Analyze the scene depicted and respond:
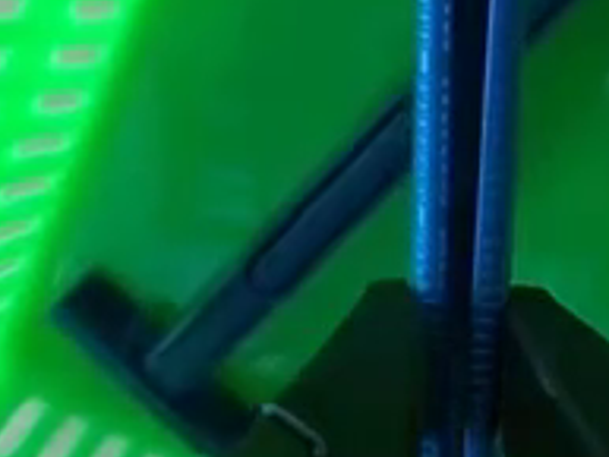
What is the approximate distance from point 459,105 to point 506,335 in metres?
0.022

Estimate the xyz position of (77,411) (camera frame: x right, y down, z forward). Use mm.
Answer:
(-34, 27, 156)

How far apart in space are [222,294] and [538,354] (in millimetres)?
74

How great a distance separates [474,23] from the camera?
0.085m

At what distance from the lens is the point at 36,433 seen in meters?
0.151

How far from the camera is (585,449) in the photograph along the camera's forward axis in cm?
7.1

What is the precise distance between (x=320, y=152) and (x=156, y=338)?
38 millimetres

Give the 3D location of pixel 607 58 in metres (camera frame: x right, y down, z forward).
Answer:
(0.045, -0.025, 0.147)

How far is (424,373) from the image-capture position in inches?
3.48

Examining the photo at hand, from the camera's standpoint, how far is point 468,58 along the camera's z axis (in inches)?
3.39

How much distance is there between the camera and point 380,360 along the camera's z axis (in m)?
0.086

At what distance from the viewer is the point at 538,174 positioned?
15.2 centimetres

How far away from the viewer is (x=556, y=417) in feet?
0.254

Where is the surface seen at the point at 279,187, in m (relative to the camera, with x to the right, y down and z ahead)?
(-0.004, -0.006, 0.153)

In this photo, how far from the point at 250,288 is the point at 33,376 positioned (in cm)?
3.5

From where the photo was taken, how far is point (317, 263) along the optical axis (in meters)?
0.152
